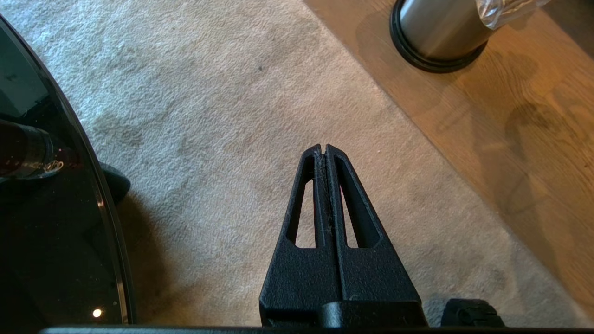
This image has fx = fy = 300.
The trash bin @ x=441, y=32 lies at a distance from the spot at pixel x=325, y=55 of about 25 cm.
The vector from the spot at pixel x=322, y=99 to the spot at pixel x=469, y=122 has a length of 34 cm.
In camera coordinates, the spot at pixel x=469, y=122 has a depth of 69 cm.
